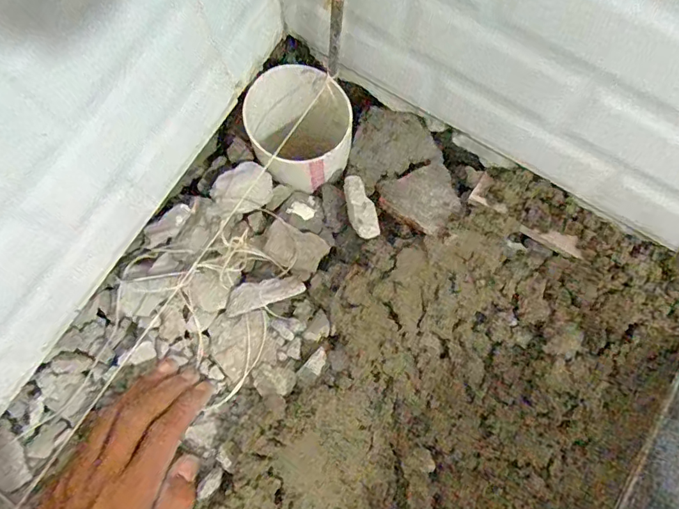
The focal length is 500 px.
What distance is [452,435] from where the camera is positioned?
0.365 metres

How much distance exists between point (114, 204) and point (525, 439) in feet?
1.098

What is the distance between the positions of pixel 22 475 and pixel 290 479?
207mm

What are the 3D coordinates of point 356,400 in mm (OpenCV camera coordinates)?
(13, 109, 373)

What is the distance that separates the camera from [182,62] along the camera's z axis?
0.325 metres

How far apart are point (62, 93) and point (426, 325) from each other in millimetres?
286

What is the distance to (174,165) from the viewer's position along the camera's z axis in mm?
384

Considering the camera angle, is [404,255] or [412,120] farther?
[412,120]

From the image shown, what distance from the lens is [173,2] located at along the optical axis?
28.9cm

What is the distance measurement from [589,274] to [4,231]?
1.301 ft

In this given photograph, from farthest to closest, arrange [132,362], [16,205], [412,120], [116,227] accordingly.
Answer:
1. [412,120]
2. [132,362]
3. [116,227]
4. [16,205]

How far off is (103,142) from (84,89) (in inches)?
1.53

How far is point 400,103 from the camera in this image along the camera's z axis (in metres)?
0.432

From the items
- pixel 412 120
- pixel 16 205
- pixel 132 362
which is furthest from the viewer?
pixel 412 120

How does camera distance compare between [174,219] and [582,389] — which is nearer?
[582,389]

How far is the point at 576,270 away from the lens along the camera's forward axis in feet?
1.282

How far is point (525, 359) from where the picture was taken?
0.392 meters

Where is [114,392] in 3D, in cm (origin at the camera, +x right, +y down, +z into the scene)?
(-17.5, 10.7, 39.0)

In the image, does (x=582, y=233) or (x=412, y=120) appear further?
(x=412, y=120)

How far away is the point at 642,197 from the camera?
0.364m

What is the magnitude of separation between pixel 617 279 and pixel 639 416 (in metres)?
0.102

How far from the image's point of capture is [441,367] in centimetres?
38.2

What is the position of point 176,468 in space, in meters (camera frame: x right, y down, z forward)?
(-0.117, 0.153, 0.359)
